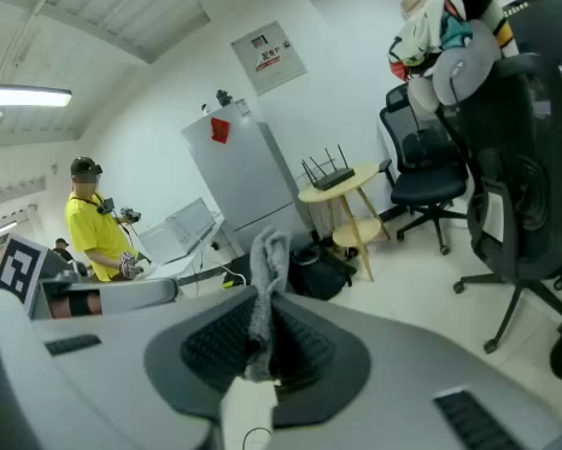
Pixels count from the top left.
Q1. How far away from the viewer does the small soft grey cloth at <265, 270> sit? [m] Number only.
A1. 0.116

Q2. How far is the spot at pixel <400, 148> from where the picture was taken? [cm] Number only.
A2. 131.5

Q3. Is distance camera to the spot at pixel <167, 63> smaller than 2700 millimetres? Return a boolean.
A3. True

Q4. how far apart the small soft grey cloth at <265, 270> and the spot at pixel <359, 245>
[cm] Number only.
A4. 125.7

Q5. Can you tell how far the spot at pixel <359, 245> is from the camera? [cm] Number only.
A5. 123.7

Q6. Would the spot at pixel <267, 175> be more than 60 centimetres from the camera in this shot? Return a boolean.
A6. True

